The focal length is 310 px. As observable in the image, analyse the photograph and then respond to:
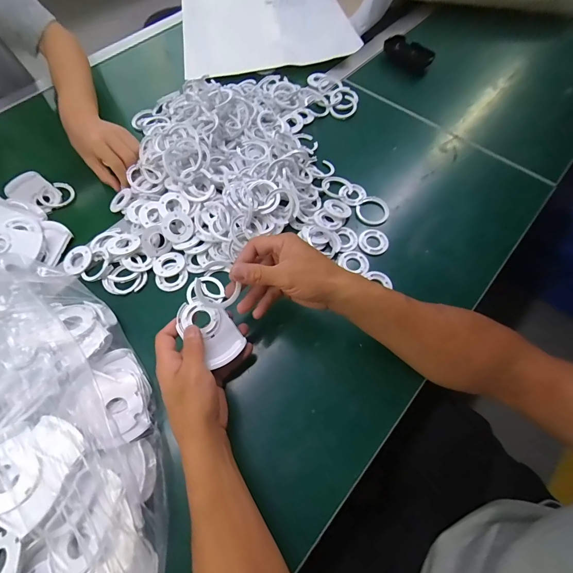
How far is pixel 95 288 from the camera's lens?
16.85 inches

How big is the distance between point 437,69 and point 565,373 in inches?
39.87

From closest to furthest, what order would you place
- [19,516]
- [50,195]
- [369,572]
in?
[19,516] < [369,572] < [50,195]

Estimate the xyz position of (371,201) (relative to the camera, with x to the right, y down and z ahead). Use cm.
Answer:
(14.0, -13.9, 50.7)

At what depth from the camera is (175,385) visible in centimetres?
30.4

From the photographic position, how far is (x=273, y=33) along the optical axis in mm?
814

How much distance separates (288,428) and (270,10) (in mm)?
978

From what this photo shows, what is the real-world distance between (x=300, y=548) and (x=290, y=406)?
132 mm

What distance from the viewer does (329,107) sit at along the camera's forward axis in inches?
23.59

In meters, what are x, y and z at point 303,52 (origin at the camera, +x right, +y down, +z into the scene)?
(0.043, -0.607, 0.799)

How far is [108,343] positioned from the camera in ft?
1.20

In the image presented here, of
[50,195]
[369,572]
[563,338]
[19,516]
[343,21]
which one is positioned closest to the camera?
[19,516]

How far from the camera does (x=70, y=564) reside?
0.920ft

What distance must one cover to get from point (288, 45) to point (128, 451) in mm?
959

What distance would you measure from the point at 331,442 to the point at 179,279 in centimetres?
29.1

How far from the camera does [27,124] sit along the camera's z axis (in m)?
0.68

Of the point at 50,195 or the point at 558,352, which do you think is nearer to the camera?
the point at 50,195

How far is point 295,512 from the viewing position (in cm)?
32.3

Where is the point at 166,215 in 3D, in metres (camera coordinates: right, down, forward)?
(-0.174, -0.103, 0.446)

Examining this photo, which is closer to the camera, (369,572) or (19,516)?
(19,516)

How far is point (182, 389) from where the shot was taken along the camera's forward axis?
0.30m

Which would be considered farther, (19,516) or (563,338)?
(563,338)

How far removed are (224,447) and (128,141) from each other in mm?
472
